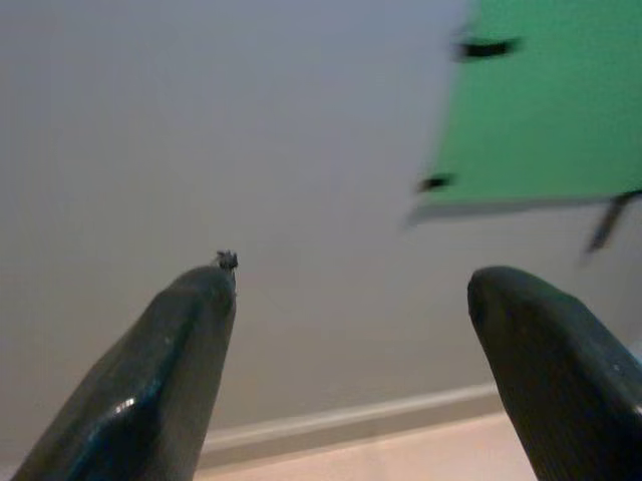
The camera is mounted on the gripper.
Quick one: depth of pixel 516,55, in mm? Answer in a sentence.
Measured from the camera, pixel 516,55 is 408 mm away.
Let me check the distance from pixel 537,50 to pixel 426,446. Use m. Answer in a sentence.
Measured in 3D, the distance from pixel 537,50 to pixel 426,446 is 0.755 m.
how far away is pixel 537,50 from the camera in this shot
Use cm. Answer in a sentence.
The camera is separated from pixel 537,50 by 41.0 cm.
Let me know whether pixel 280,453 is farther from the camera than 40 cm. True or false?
true
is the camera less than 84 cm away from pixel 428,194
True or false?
true
